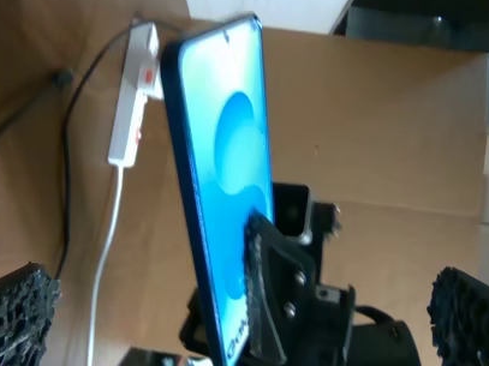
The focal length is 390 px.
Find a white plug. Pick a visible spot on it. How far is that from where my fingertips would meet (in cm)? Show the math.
Where the fingertips would meet: pixel (242, 288), depth ≈ 9.5 cm
White plug: pixel (141, 78), depth ≈ 52.6 cm
Forward = object depth − fingertip depth = 52.6 − 9.5 = 43.1 cm
Right of the fingertips ≈ -14.1 cm
Down from the fingertips ≈ -13.0 cm
Total distance = √(forward² + right² + down²) = √(43.1² + (-14.1)² + (-13.0)²) = 47.2 cm
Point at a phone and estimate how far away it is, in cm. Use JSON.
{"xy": [213, 73], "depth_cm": 14.4}
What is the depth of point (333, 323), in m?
0.233
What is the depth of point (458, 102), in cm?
96.2
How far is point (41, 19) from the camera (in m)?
0.316
